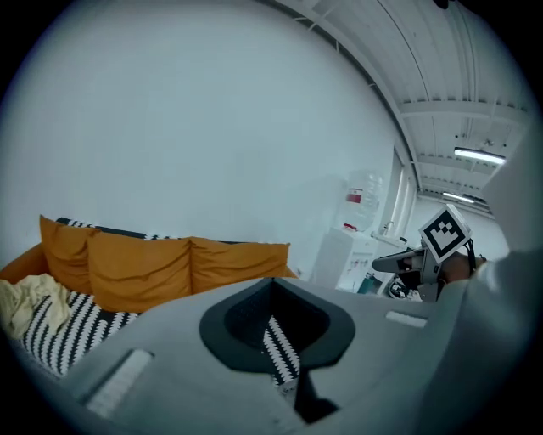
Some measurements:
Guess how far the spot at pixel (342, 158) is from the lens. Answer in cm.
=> 97.6
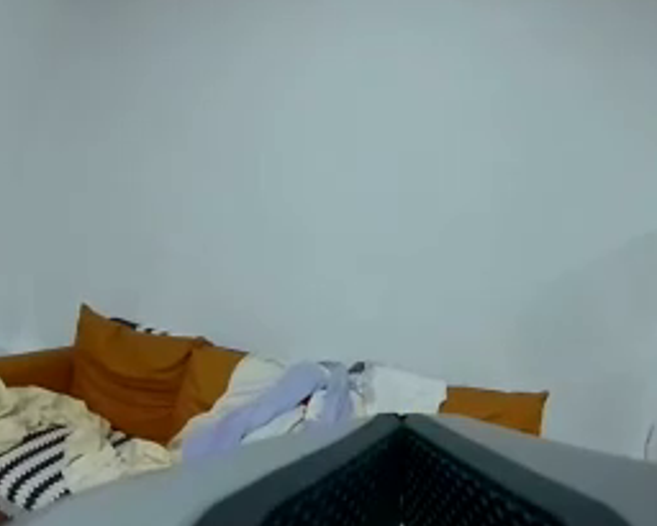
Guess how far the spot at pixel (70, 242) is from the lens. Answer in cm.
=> 158.5
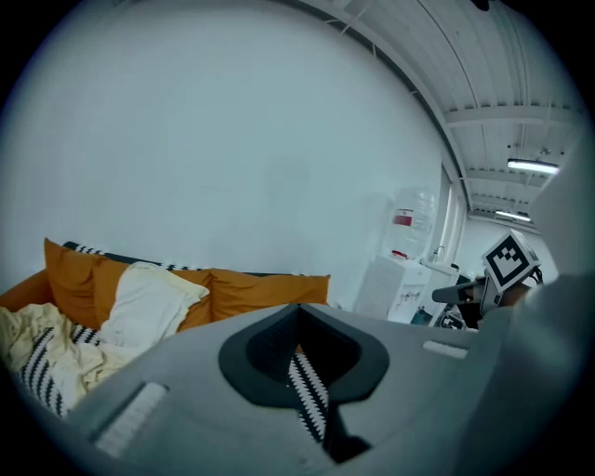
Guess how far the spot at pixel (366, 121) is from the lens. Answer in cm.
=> 74.9
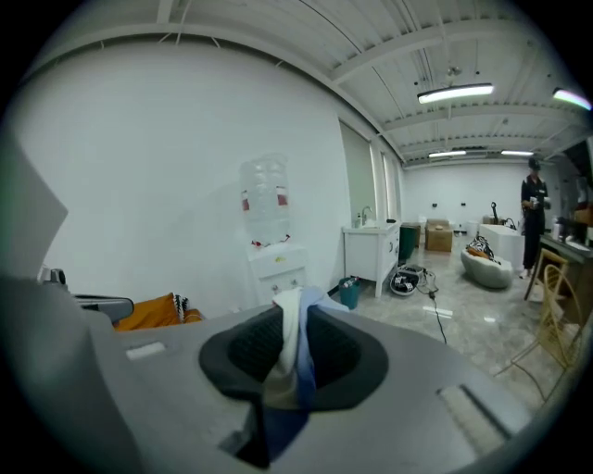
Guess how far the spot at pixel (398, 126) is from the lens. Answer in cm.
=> 210.7
